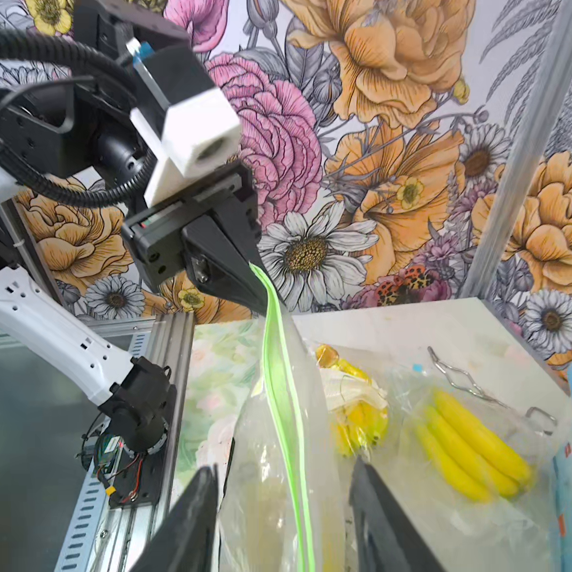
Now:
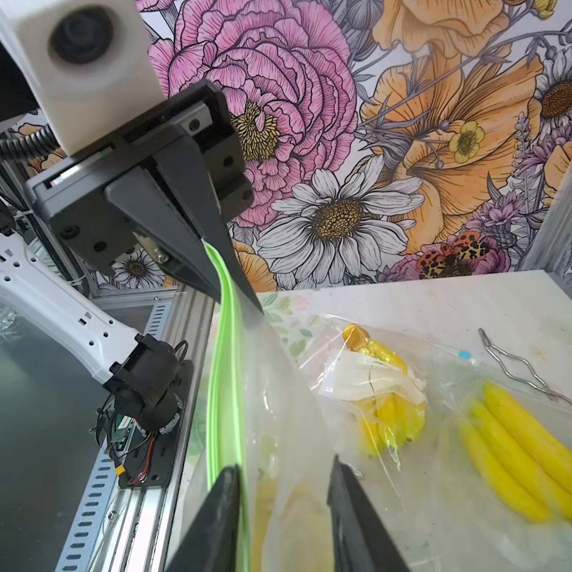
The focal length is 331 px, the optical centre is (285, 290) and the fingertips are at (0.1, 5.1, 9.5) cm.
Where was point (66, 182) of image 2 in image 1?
[155, 224]
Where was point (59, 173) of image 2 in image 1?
[146, 218]
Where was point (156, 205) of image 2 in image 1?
[219, 240]
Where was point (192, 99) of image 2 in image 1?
[231, 171]
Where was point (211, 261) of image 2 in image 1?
[260, 280]
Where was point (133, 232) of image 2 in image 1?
[192, 259]
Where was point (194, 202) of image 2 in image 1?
[241, 239]
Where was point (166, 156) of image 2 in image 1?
[222, 208]
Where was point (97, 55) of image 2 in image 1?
[209, 154]
